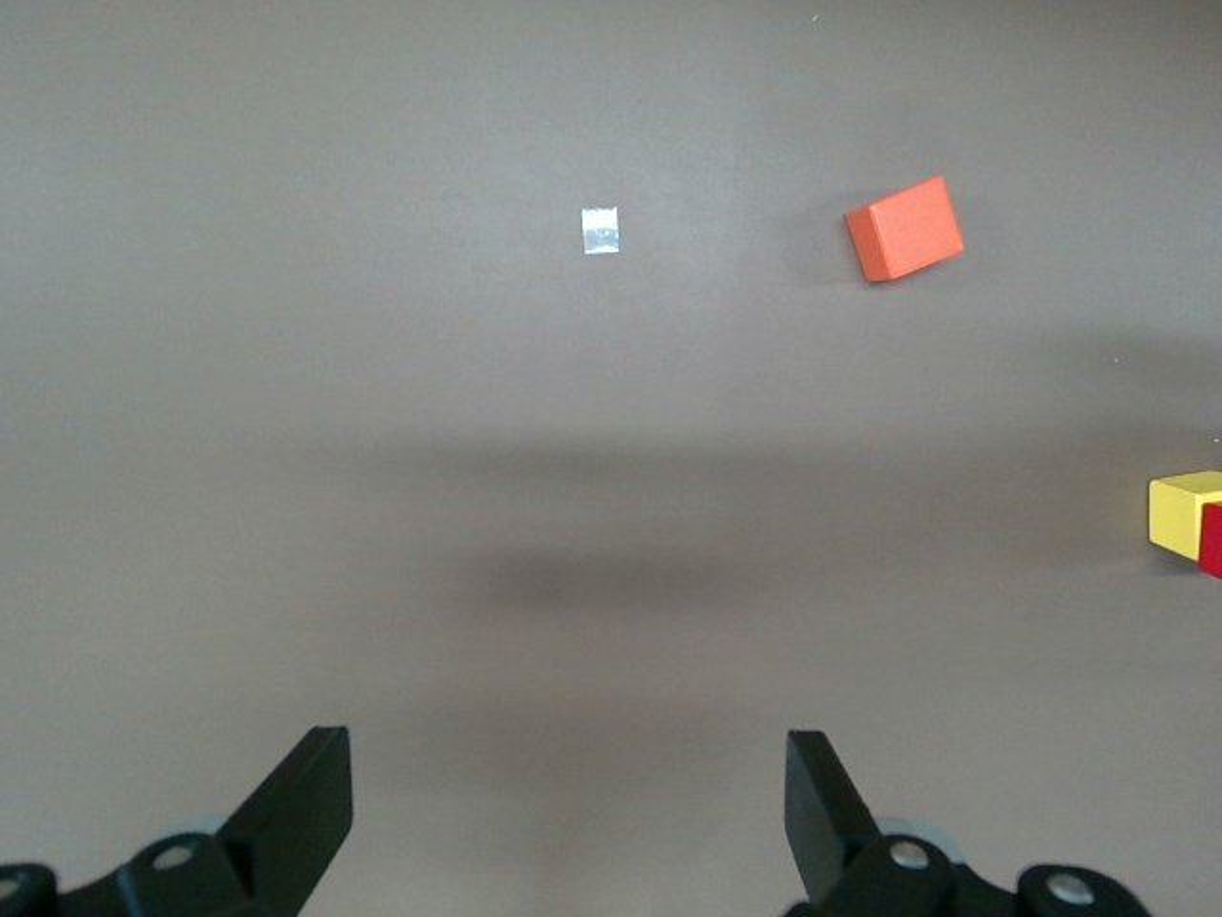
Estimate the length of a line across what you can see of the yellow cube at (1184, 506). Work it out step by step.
Actual span ≈ 5.9 cm
Opposite edges: (1182, 554), (1186, 474)
Apparent span = √((1186 - 1182)² + (554 - 474)²) = 80 px
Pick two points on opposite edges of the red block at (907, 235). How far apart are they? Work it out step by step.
Actual span ≈ 4.8 cm
Opposite edges: (892, 196), (919, 267)
Apparent span = √((919 - 892)² + (267 - 196)²) = 76 px
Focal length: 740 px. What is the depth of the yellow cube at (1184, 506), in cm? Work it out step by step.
Depth = focal length · actual span / apparent span = 740 · 5.9 / 80 = 54.6 cm
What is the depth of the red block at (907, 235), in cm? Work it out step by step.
Depth = focal length · actual span / apparent span = 740 · 4.8 / 76 = 46.7 cm
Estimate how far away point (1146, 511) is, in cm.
55.0
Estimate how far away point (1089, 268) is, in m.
0.51
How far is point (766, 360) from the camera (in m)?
0.53
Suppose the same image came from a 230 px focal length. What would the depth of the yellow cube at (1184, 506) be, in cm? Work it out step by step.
Depth = focal length · actual span / apparent span = 230 · 5.9 / 80 = 17.0 cm
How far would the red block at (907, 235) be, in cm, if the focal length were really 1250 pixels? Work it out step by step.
Depth = focal length · actual span / apparent span = 1250 · 4.8 / 76 = 78.9 cm
